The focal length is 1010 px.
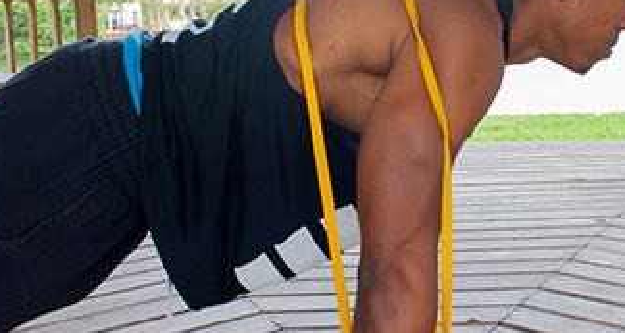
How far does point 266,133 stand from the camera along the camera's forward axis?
1.39 m

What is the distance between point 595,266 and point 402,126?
64.7 inches

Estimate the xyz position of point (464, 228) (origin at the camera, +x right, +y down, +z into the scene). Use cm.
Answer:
(49, 20, 324)

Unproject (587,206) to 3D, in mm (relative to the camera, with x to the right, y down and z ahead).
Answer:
(965, 140, 3482)

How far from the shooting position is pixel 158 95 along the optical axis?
139cm

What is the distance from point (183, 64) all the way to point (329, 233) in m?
0.31

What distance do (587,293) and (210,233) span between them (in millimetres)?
1341

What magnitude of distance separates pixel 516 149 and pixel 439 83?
3.66 m

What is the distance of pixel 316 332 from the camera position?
225cm

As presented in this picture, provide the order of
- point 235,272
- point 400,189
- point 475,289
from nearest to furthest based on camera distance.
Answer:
point 400,189, point 235,272, point 475,289

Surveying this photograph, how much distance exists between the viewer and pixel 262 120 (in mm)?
1388

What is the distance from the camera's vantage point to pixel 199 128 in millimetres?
1377

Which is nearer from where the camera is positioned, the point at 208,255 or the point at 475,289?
the point at 208,255

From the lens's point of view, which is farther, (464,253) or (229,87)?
(464,253)

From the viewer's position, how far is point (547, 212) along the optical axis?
134 inches

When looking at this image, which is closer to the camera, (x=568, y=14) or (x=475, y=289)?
(x=568, y=14)

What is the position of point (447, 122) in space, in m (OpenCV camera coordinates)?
(0.17, -0.05, 1.24)

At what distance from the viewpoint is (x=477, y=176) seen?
13.6ft

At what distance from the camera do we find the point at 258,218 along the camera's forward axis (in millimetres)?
1416

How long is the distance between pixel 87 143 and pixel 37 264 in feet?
0.56

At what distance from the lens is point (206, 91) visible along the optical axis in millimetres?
1379

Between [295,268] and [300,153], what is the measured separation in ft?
0.57

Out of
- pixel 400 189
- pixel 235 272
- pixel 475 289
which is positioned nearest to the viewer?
pixel 400 189
